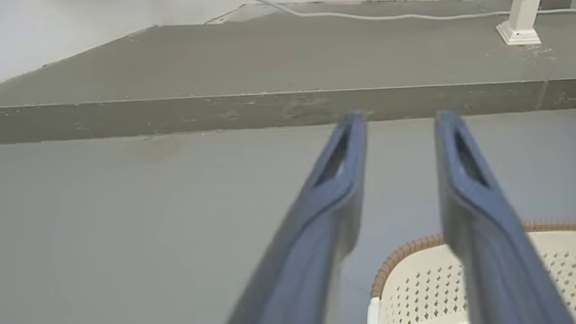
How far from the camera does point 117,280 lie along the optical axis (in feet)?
2.043

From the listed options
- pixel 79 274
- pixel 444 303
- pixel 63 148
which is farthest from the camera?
pixel 63 148

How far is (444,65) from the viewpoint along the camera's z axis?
2.391 ft

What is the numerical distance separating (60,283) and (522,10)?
83.0 centimetres

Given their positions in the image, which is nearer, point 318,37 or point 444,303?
point 444,303

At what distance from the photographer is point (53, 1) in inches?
30.46

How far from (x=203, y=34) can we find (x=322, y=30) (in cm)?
22.8

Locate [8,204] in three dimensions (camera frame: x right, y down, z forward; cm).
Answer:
(-39.6, 5.7, 72.8)

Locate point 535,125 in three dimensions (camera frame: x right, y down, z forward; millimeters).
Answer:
(434, -60, 700)

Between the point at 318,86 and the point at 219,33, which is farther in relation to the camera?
the point at 219,33

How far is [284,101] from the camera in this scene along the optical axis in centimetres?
73.0

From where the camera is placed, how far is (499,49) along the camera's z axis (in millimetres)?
746

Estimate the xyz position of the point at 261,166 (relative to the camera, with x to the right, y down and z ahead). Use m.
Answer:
(-0.038, 0.005, 0.720)

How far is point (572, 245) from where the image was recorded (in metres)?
0.426

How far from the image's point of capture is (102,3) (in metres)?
0.828

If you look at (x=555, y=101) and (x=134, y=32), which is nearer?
(x=555, y=101)

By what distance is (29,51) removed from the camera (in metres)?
0.802

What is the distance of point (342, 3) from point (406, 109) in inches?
13.94

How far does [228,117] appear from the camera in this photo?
76.0 cm

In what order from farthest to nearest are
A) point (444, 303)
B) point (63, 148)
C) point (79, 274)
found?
point (63, 148) > point (79, 274) > point (444, 303)

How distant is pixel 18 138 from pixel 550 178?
86.4cm

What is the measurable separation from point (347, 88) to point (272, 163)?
171mm

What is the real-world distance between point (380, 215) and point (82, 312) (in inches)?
15.10
